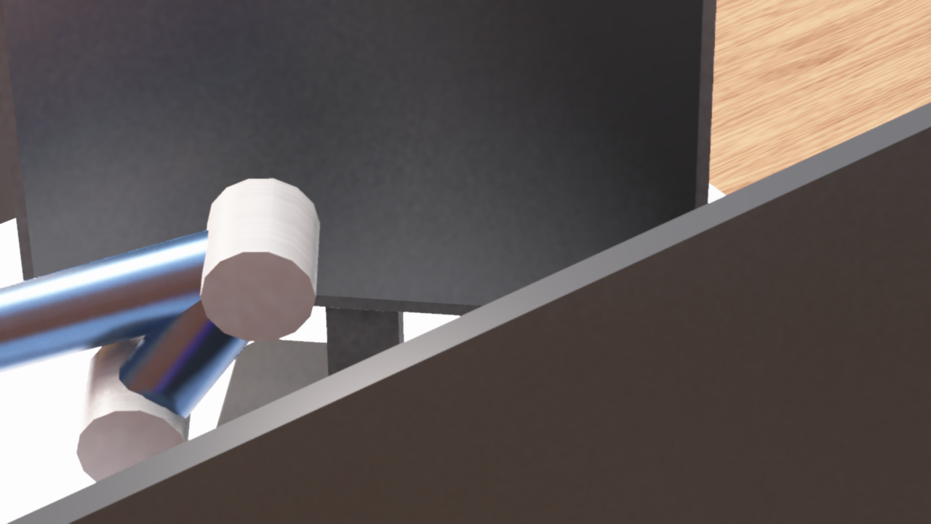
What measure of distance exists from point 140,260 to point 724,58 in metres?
2.46

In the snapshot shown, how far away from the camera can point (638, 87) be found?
7.248ft

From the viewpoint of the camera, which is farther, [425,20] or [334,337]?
[334,337]

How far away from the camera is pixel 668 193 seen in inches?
88.96

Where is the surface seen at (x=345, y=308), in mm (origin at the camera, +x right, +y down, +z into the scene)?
(-88, 34, 2358)

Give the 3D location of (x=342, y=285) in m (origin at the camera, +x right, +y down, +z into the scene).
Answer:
(-0.090, 0.017, 2.345)

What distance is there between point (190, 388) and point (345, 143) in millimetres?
233

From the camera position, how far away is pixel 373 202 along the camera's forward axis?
7.533ft

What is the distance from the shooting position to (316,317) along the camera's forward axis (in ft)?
8.31

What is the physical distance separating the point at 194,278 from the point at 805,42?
99.98 inches

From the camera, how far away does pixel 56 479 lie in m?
2.38

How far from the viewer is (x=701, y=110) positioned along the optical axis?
7.266 ft

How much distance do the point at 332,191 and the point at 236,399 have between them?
0.23 metres

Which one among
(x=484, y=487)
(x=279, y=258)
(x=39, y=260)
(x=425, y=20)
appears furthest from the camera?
(x=39, y=260)

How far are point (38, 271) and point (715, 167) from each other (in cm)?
203.0

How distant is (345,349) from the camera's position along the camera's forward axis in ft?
7.85

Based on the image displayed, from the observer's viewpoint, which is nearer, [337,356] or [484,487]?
[484,487]

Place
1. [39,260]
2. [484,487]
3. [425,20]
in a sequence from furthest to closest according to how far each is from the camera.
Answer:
[39,260]
[425,20]
[484,487]

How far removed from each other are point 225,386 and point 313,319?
0.349ft

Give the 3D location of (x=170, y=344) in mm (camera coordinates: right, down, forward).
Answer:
(-197, 55, 2127)

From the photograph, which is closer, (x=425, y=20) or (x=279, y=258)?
(x=279, y=258)

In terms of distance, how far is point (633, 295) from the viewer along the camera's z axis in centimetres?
187.1

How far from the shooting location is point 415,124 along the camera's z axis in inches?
88.61
